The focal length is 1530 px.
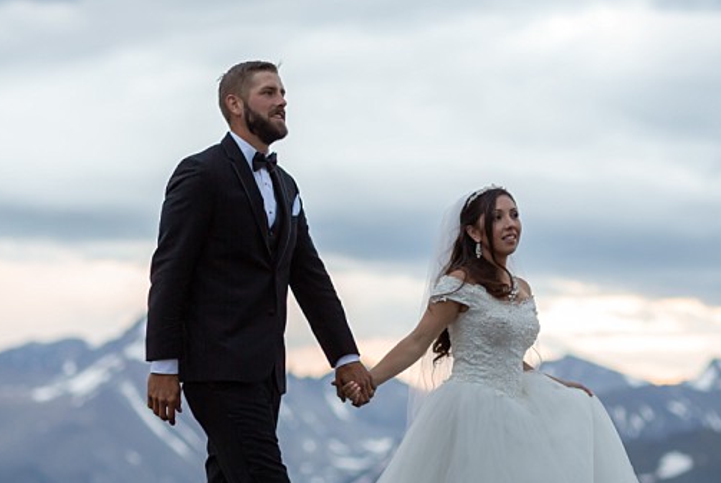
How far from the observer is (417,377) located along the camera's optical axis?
437 inches

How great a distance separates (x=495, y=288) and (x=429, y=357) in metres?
0.81

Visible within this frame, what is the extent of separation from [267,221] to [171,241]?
1.99 feet

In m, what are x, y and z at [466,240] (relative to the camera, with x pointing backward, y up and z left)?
(-10.74, 0.01, -0.74)

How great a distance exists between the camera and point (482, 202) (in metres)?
10.7

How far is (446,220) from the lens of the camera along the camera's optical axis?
35.9ft

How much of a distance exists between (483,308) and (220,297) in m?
2.09

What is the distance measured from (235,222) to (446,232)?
210 centimetres

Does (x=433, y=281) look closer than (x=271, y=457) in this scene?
No

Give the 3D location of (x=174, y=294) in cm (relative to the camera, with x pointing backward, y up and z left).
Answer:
(-913, -31, 109)

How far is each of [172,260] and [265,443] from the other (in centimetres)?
121

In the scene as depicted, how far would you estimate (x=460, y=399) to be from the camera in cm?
1043

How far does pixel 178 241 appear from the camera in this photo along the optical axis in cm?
915

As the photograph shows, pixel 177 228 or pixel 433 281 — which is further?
pixel 433 281

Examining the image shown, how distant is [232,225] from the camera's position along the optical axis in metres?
9.29

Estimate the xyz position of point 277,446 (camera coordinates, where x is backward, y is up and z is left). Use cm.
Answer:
(-913, -122, 49)

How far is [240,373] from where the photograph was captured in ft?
30.0

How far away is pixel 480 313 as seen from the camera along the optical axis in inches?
413

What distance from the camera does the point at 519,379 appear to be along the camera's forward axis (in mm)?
10765

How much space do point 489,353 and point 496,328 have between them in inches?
7.7
